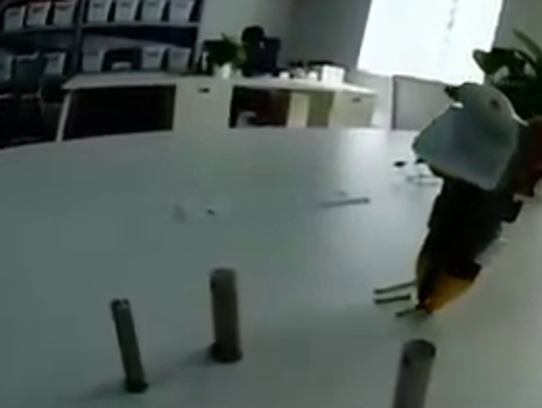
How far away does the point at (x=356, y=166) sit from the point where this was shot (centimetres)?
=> 88 cm
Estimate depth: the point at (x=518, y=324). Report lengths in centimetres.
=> 35 cm
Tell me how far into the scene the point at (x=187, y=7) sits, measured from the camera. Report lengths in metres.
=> 4.88 m
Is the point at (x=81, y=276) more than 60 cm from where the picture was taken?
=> no
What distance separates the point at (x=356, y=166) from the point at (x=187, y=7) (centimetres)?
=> 478 cm
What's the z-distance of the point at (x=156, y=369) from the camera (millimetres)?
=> 296 mm
